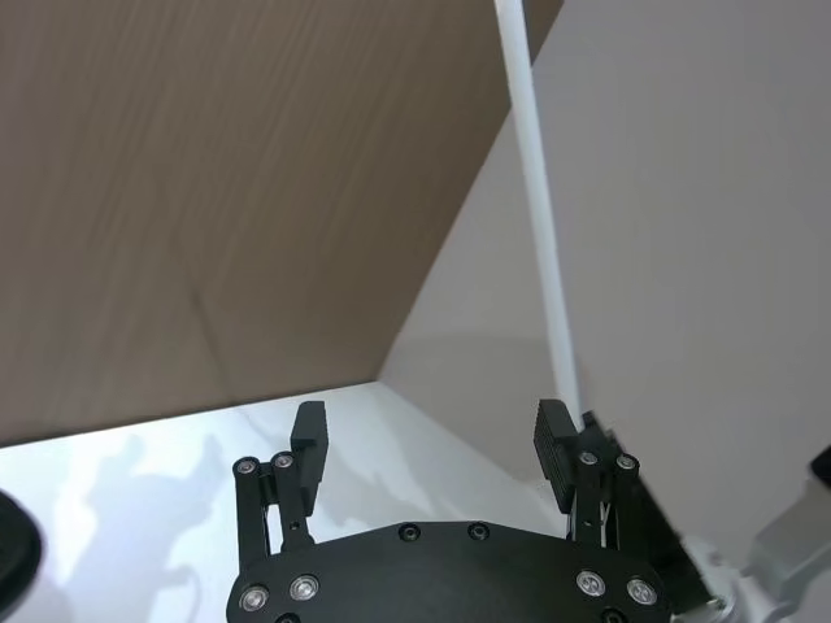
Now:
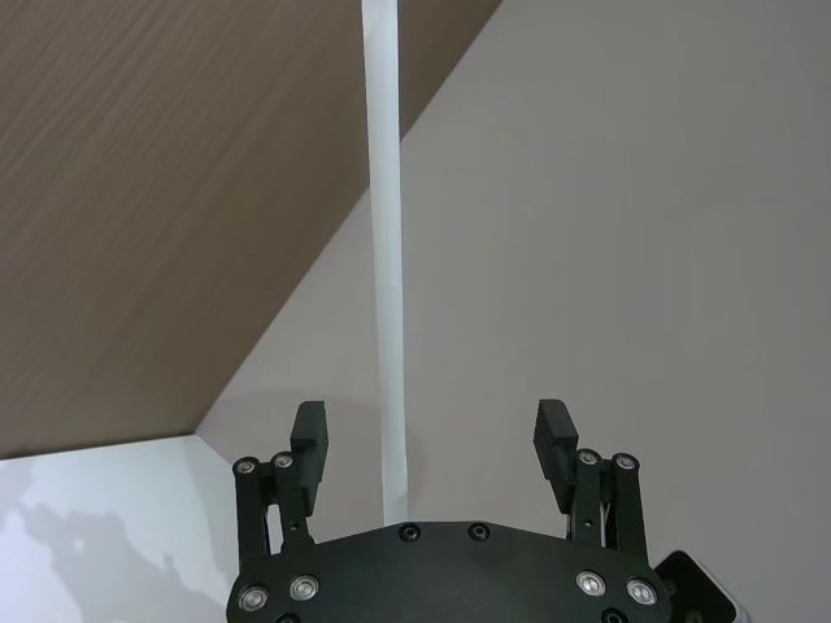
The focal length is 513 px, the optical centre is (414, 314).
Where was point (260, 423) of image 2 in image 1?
[431, 365]
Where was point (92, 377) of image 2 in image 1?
[295, 336]
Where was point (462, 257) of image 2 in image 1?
[604, 180]
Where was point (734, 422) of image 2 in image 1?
out of view
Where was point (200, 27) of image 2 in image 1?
[336, 20]
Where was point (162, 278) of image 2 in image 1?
[335, 246]
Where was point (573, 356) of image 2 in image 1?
[737, 260]
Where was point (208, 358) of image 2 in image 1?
[379, 313]
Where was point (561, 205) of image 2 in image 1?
[706, 104]
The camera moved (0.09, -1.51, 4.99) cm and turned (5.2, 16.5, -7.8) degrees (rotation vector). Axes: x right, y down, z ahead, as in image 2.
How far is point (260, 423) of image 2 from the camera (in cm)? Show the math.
In image 1: (431, 365)
Lens distortion: small
With the camera's turn undone = (431, 365) rotated by (-5.2, -16.5, 7.8) degrees = (269, 407)
Shift in y = 407 − 423 = -16 px
Pixels from centre = 407 − 314 = 93 px
Depth = (focal length × move down − pixels from centre × move ahead) / shift = (513 × (-1.51) − 93 × 4.99) / (-16) = (-774.63 − 464.07) / (-16) = -1238.7 / (-16) = 77.4 cm
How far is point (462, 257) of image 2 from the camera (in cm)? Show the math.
In image 1: (604, 180)
Lens distortion: small
With the camera's turn undone = (604, 180) rotated by (-5.2, -16.5, 7.8) degrees = (459, 251)
Shift in y = 251 − 257 = -6 px, too small to triangulate
Depth by eye ≈ 64.3 cm
